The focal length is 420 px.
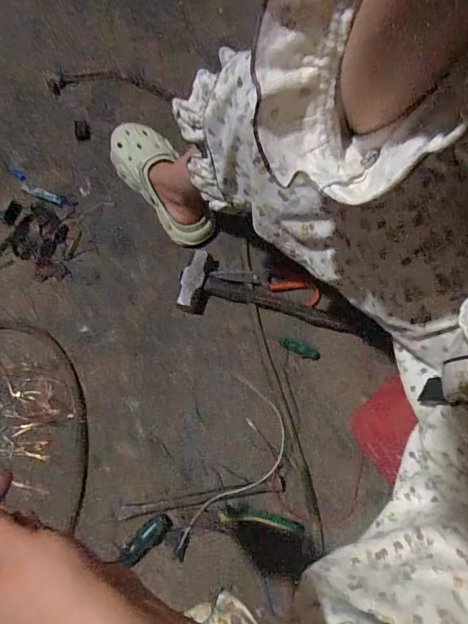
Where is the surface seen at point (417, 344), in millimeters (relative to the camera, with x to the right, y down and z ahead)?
(206, 36, 472)

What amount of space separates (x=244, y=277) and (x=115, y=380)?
0.285m

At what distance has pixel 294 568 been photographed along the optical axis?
647mm

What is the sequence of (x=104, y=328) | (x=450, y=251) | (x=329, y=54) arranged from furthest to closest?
1. (x=104, y=328)
2. (x=450, y=251)
3. (x=329, y=54)

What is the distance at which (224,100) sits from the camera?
0.404 m

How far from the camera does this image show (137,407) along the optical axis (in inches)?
27.78

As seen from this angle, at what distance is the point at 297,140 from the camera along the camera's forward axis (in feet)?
0.933

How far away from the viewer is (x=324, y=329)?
745 mm

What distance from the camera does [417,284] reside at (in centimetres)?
41.3

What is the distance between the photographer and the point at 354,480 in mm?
689

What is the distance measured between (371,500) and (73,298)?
60.6cm

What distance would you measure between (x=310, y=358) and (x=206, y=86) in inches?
18.45

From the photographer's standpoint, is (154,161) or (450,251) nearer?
(450,251)

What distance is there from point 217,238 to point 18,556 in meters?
0.595

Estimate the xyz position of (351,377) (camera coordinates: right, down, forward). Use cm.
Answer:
(20.5, 11.3, 72.9)

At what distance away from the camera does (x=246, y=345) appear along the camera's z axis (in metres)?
0.739

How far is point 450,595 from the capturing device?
12.67 inches

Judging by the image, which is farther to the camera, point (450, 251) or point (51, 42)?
point (51, 42)

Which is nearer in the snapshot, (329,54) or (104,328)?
(329,54)

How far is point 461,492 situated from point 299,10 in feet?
1.363

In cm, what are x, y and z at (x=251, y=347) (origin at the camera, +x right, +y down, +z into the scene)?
(3.1, 6.3, 73.9)

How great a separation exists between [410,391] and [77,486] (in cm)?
52.1

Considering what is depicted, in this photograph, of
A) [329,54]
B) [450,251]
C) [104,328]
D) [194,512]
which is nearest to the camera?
[329,54]
